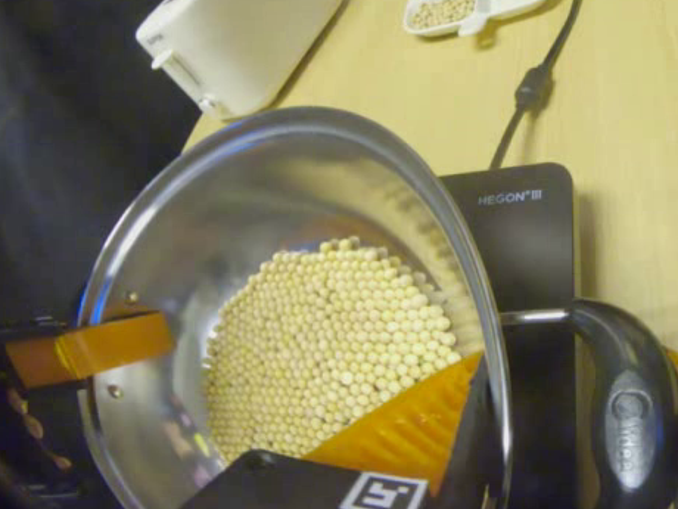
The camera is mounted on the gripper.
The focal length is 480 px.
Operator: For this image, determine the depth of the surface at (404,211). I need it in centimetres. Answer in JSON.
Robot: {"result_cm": 19.8}
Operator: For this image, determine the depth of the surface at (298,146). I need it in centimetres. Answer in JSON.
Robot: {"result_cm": 22.1}
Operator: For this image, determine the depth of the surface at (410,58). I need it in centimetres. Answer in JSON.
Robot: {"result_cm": 42.0}
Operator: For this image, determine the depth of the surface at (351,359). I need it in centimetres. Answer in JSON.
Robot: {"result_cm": 22.4}
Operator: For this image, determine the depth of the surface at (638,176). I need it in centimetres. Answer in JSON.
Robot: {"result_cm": 24.0}
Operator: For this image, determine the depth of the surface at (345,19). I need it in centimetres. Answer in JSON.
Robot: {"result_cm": 53.8}
